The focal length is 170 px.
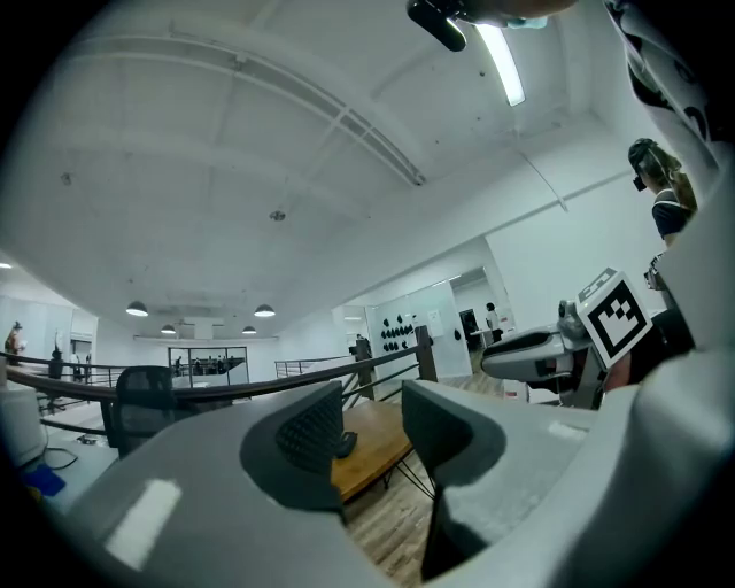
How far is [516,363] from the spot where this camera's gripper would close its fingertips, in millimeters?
154

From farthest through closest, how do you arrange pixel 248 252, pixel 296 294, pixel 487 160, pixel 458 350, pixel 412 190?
pixel 296 294 → pixel 458 350 → pixel 248 252 → pixel 412 190 → pixel 487 160

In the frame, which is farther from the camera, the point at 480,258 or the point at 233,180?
the point at 480,258

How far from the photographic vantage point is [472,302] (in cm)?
412.1

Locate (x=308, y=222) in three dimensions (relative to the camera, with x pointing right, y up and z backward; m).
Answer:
(-1.175, 1.411, -3.062)

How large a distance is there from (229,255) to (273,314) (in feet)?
5.71

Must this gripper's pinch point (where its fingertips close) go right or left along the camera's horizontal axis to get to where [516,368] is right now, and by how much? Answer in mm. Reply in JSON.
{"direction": "right", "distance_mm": 150}

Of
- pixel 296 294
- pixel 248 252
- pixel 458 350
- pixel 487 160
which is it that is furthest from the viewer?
pixel 296 294

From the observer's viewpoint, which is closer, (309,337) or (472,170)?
(472,170)

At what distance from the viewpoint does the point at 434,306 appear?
430.5cm

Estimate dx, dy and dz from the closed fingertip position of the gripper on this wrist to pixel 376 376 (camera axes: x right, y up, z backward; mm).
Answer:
(175, -2265, -4593)

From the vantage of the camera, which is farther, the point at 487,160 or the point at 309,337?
the point at 309,337

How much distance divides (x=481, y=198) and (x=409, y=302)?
10.811ft

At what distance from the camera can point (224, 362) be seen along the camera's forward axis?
4629mm

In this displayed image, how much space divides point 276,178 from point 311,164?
570 mm

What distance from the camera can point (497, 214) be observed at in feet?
5.78

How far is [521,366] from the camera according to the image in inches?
5.50

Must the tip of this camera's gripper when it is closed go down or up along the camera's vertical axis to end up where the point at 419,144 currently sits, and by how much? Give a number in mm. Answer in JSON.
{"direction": "up", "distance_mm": 2070}

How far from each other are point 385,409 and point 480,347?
408.5 cm

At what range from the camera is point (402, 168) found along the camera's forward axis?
217.3 centimetres

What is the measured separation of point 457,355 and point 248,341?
6621 mm

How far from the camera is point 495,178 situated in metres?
1.77

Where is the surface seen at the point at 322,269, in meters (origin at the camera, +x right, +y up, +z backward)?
(-1.129, 0.628, -3.991)

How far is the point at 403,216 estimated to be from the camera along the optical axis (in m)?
2.69

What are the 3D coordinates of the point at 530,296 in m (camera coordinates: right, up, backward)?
(1.918, -0.014, -1.633)

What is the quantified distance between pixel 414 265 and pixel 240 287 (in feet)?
14.96

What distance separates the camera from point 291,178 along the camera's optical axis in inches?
85.62
